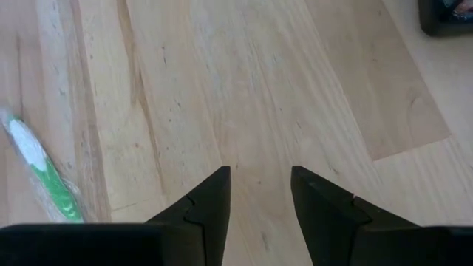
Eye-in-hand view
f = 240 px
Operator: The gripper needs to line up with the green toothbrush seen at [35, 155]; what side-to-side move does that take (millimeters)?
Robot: Estimate: 175 mm left.
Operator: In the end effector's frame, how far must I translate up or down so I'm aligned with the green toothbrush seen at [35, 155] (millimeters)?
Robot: Move the gripper 28 mm down.
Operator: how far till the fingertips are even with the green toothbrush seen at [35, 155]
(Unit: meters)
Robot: Roughly 0.076 m.
